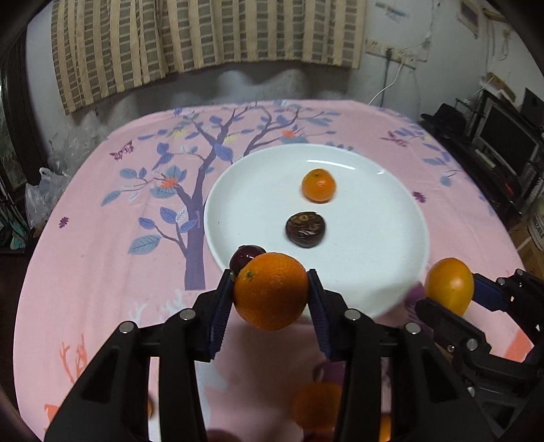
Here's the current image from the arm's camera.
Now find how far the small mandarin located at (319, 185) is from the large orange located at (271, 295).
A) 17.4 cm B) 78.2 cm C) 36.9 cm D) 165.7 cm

A

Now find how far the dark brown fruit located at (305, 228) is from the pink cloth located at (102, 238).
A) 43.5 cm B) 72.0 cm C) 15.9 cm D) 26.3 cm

D

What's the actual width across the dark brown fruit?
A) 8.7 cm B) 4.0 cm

B

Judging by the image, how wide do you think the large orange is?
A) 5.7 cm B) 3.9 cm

B

